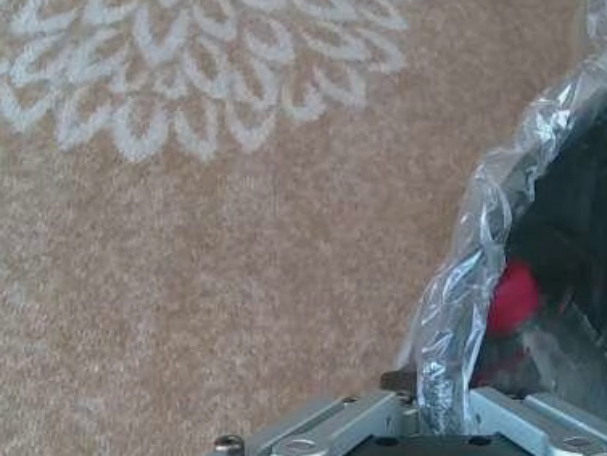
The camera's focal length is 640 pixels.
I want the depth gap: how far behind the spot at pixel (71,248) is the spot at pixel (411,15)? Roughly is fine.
Around 128 mm.

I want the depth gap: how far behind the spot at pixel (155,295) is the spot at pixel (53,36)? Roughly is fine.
Around 84 mm.

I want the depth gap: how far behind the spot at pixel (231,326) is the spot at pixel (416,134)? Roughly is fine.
Around 85 mm.

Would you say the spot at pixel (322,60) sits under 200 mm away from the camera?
No.

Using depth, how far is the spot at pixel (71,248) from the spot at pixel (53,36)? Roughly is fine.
Around 186 mm.

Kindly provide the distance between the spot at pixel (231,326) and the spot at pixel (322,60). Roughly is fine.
Around 246 mm.

